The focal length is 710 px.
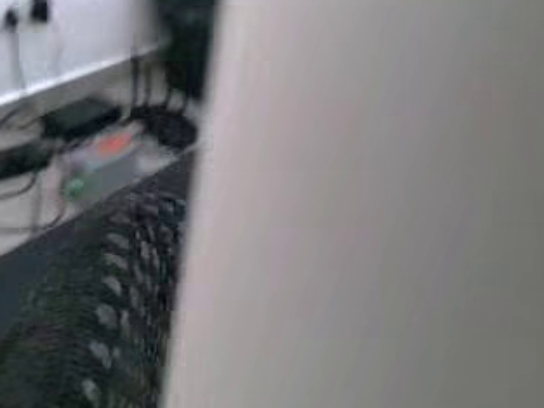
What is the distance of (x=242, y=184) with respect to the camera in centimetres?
4.5

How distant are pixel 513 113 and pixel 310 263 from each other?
0.01m

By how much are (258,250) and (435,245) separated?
11mm

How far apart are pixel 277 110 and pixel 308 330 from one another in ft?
0.04

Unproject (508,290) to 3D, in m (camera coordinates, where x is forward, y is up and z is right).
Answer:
(0.039, -0.005, 0.013)

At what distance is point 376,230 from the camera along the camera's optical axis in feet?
0.13

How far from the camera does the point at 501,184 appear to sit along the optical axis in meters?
0.04

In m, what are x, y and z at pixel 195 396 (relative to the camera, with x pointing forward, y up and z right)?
(0.051, -0.014, -0.006)

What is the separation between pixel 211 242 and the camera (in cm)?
4.8

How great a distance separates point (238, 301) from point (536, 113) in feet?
0.07

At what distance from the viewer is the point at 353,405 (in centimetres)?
4.3

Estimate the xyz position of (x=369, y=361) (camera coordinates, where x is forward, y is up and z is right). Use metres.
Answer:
(0.042, -0.009, 0.006)

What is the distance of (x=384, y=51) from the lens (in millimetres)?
38

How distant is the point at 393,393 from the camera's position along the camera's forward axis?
4.2 centimetres

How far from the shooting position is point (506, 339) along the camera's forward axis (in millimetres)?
40

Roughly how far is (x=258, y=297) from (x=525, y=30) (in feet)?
0.07

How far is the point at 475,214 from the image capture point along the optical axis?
0.126 feet

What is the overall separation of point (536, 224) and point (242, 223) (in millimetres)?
18
